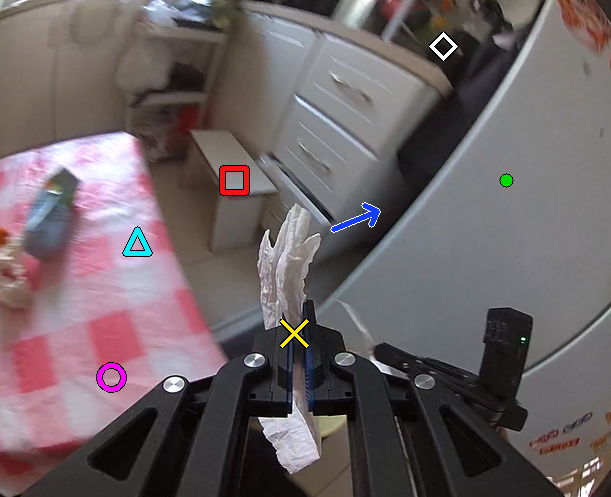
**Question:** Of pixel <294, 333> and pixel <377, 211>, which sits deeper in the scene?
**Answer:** pixel <377, 211>

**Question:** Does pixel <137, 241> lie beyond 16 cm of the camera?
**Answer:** yes

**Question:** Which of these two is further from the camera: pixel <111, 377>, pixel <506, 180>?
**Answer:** pixel <506, 180>

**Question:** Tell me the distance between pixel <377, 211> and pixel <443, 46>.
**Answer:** 67.0 cm

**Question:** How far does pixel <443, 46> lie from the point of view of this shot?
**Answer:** 60.2 cm

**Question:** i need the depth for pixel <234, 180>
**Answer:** 72.8 cm

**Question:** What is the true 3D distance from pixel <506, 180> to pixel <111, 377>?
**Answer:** 54.5 cm

